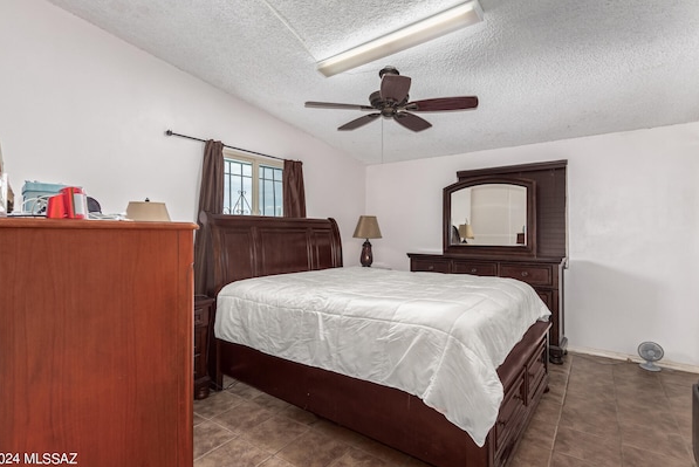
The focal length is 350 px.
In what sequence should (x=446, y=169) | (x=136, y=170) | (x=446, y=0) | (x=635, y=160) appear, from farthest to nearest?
(x=446, y=169)
(x=635, y=160)
(x=136, y=170)
(x=446, y=0)

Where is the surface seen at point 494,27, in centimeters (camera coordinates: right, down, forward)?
(100, -142, 239)

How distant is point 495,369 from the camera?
186 cm

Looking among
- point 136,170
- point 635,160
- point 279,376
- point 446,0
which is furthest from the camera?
point 635,160

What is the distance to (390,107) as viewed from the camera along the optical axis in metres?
2.65

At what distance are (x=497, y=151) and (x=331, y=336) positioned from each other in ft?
11.6

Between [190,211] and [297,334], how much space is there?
190 cm

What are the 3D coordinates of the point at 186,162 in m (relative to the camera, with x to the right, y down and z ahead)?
(-1.60, -0.70, 3.46)

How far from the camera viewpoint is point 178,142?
134 inches

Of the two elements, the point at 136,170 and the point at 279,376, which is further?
the point at 136,170

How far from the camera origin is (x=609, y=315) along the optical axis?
12.5ft

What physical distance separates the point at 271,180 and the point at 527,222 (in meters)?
3.15

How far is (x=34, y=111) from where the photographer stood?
2536 millimetres

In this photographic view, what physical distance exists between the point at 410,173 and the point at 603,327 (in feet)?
10.1

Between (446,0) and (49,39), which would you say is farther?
(49,39)

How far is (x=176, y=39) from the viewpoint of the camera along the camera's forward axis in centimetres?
292

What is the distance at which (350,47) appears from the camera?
8.88 ft

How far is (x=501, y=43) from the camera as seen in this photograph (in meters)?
2.56

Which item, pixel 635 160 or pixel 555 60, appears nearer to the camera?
pixel 555 60

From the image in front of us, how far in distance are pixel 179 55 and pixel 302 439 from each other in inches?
130

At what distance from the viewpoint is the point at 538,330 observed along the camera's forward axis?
266 cm

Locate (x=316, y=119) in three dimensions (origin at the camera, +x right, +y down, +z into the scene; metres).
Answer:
(-0.40, -1.39, 4.28)

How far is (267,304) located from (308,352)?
523 millimetres
